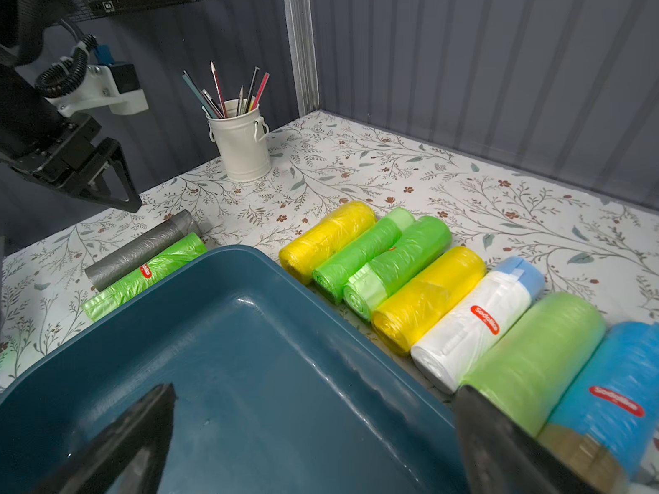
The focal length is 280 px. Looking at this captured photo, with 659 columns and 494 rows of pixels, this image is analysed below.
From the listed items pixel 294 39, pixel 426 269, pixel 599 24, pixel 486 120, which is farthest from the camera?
pixel 294 39

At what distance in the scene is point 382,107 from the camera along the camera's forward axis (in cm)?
64.8

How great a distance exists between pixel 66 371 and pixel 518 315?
40.2 cm

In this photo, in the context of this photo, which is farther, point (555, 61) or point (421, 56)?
point (421, 56)

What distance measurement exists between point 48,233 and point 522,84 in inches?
35.14

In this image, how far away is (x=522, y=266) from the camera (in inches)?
11.40

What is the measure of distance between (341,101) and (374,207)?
0.415m

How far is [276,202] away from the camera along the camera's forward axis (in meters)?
0.484

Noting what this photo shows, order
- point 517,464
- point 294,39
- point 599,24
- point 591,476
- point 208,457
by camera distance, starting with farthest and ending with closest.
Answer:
point 294,39 > point 599,24 > point 208,457 > point 591,476 > point 517,464

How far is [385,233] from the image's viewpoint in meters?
0.347

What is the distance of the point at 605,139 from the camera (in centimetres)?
40.5

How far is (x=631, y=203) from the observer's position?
1.332 ft

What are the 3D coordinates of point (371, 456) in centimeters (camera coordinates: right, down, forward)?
(3.2, 15.1, 22.3)

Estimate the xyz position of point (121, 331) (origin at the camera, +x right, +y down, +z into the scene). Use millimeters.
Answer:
(-192, 73, 251)

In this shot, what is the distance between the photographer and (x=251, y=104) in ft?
1.629

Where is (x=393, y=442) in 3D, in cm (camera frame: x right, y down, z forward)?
(4.9, 14.1, 22.3)

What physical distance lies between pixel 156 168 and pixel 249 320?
1.659 ft

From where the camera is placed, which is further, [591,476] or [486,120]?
[486,120]

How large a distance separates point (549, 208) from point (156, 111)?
2.426ft

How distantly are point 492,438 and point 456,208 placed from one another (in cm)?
39.4

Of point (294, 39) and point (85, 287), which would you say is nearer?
point (85, 287)

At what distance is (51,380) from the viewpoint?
0.225 m

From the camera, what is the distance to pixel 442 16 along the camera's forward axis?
1.559 ft
